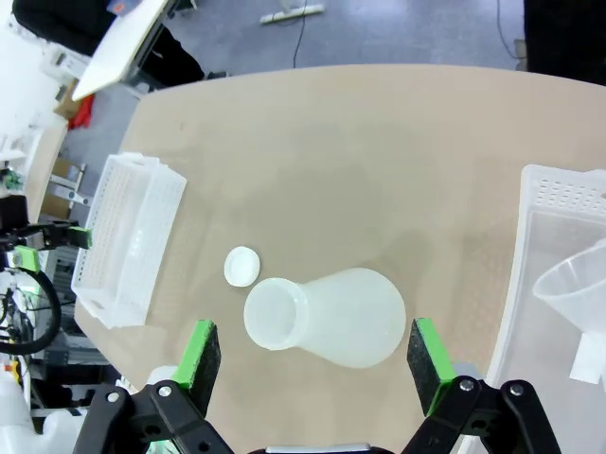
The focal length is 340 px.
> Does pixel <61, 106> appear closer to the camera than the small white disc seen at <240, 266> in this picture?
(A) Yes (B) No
B
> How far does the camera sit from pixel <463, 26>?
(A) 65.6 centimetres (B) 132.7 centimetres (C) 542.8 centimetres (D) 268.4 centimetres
B
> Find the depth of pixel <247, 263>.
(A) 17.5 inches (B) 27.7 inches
A
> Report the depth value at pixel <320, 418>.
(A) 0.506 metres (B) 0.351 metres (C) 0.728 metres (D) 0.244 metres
B
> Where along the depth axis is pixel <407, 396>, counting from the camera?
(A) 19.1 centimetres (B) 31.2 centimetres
B
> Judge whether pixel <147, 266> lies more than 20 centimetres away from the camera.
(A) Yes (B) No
A
